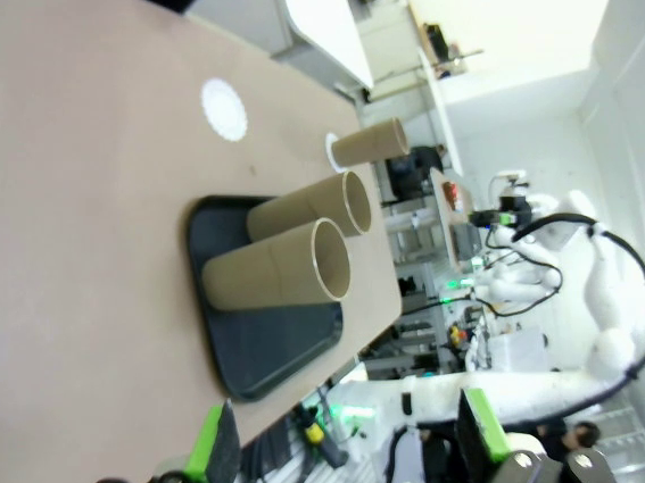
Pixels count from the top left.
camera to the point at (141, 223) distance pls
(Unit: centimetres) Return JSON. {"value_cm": 41}
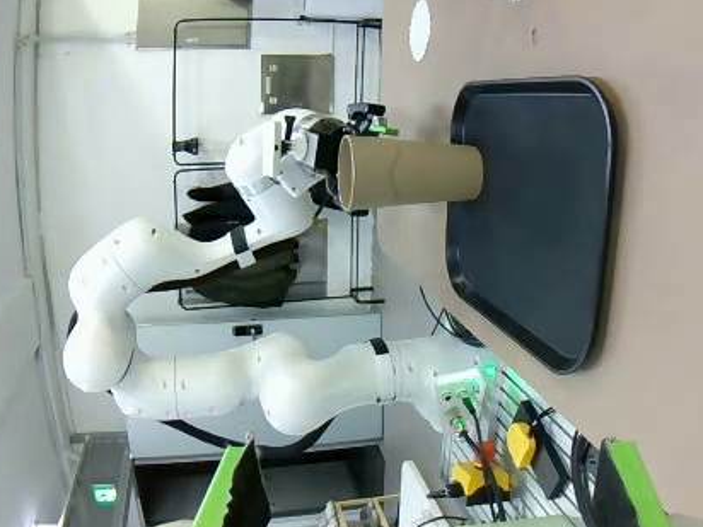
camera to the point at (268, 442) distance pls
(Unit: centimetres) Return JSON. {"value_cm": 448}
